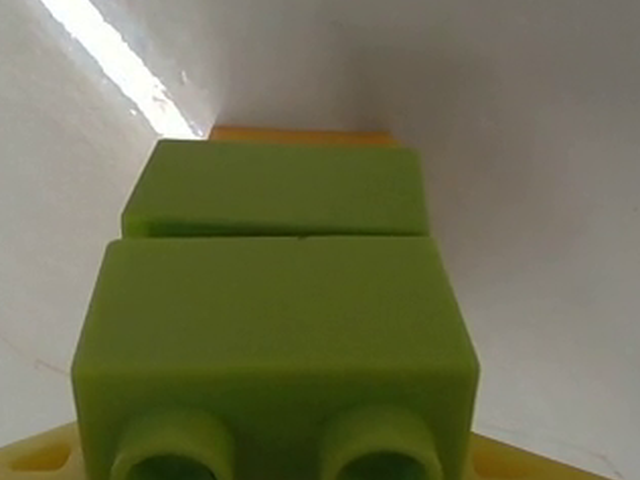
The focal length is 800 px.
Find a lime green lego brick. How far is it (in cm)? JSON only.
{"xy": [197, 187], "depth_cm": 9.1}
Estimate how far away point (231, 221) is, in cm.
8.5
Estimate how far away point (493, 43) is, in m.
0.13
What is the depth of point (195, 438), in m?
0.07
